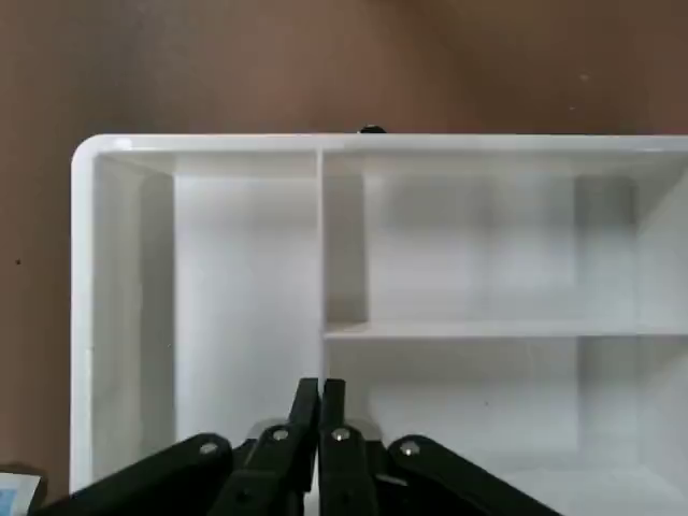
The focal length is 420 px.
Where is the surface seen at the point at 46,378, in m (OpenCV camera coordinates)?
(-0.208, 0.080, 0.287)

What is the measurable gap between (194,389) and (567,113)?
1.018ft

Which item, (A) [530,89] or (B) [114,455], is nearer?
(B) [114,455]

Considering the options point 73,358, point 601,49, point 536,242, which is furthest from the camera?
point 601,49

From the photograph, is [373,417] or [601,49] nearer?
[373,417]

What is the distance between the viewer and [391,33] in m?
0.306

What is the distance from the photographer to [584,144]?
0.163m

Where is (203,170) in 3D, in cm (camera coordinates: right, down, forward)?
(-6.2, -4.1, 18.1)

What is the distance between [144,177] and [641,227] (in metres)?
0.218

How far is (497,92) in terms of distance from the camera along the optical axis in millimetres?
306

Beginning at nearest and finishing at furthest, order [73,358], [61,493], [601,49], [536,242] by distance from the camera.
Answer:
[73,358] < [536,242] < [61,493] < [601,49]

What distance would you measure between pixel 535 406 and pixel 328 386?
0.099m

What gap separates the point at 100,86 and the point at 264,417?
0.268 m

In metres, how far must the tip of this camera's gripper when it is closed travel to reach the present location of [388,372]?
0.040

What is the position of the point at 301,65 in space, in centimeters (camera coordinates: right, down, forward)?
(-3.2, -14.5, 30.3)

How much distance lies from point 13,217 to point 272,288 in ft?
0.766

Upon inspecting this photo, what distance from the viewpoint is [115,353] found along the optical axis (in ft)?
0.575

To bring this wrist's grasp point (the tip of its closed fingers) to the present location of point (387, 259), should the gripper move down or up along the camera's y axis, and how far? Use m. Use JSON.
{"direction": "up", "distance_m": 0.053}

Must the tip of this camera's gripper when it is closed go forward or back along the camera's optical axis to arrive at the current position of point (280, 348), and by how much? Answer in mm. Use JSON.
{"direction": "forward", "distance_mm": 27}

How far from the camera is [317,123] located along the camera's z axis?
0.301 meters

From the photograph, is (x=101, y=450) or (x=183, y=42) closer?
(x=101, y=450)

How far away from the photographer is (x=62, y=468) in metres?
0.284

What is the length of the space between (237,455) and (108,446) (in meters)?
0.097

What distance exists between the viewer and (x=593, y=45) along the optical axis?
309mm

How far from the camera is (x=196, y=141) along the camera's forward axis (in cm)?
16.5

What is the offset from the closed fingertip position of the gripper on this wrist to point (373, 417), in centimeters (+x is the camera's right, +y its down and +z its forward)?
(2.1, 1.8, 3.1)

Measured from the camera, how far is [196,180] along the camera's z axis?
0.188 m
